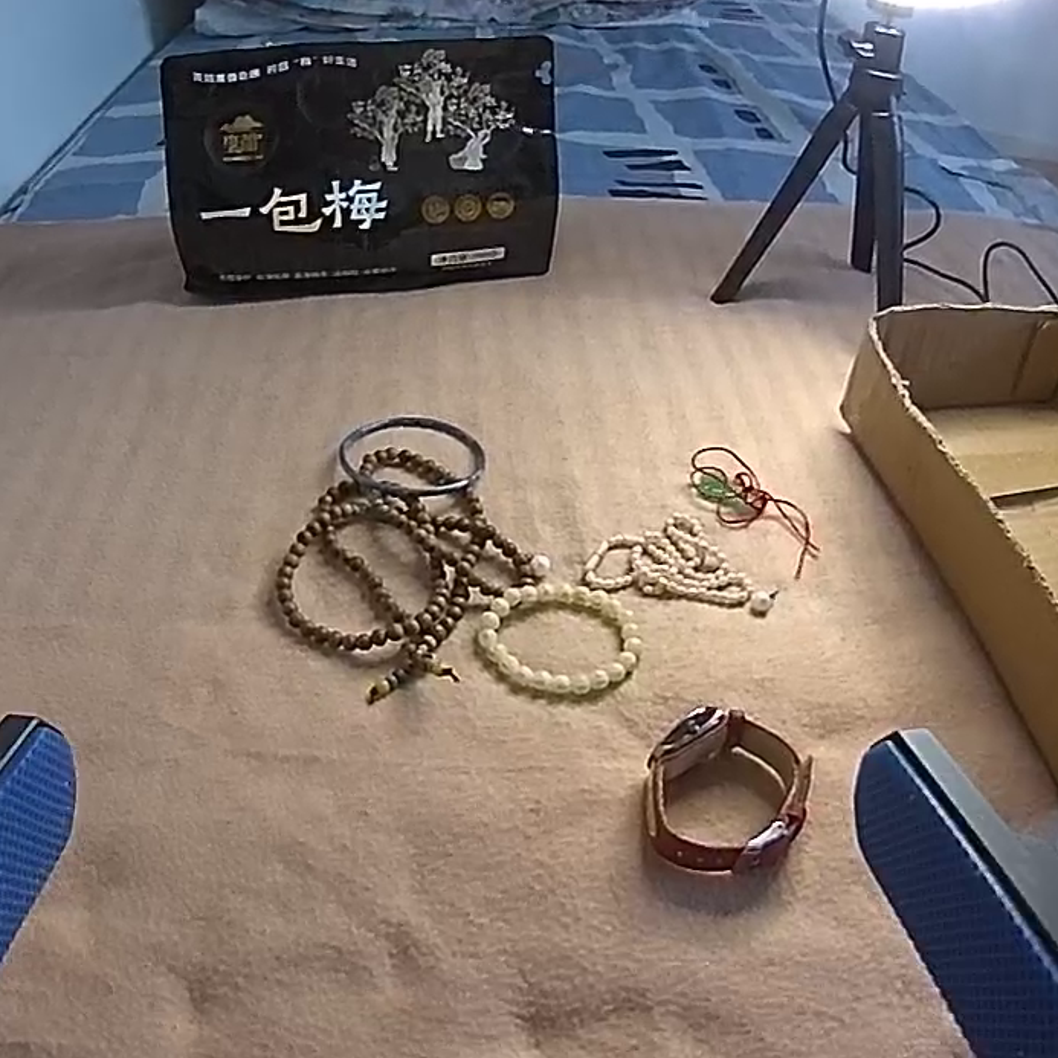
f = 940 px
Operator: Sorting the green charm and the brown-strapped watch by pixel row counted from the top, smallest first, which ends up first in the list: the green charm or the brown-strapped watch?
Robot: the green charm
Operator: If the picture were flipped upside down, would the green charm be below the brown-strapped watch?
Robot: yes
